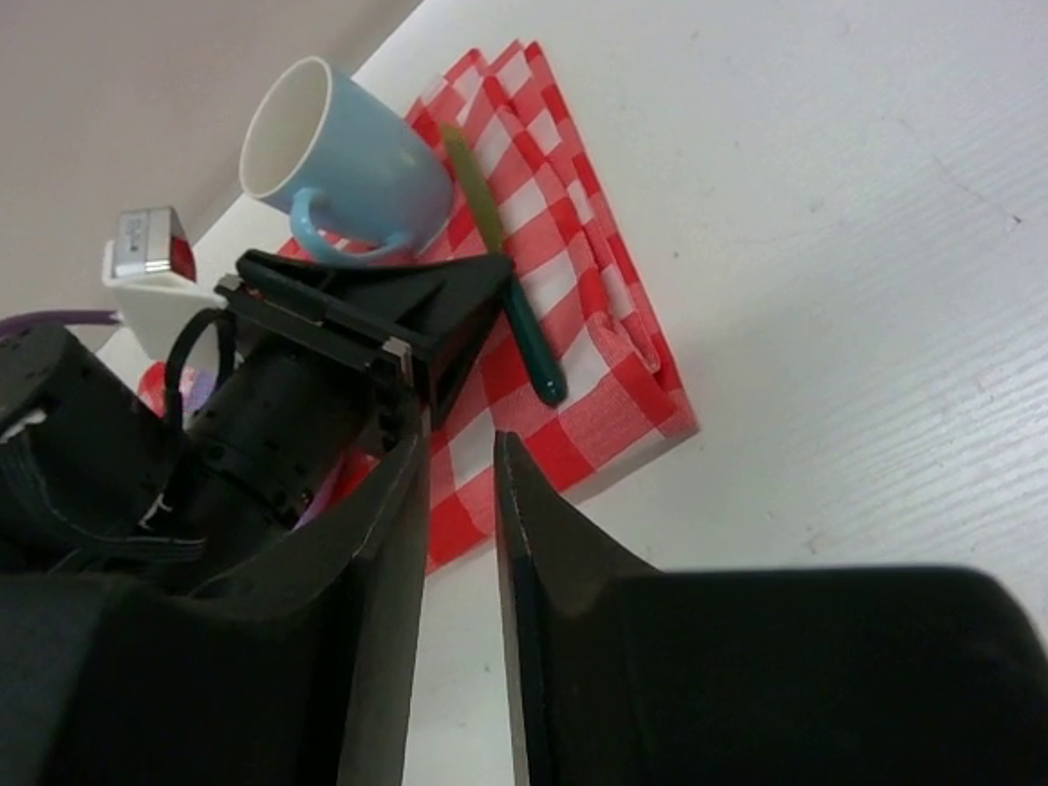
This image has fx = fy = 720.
Width of the light blue mug seen at <331, 158> greater than 6.7cm? Answer yes or no.
Answer:
yes
How far is the knife seen at <544, 371> from me, looking through this camera? In centimetres, please.
Answer:
30.8
please estimate depth for the light blue mug seen at <331, 158>
In centimetres, please.
Answer:
35.5
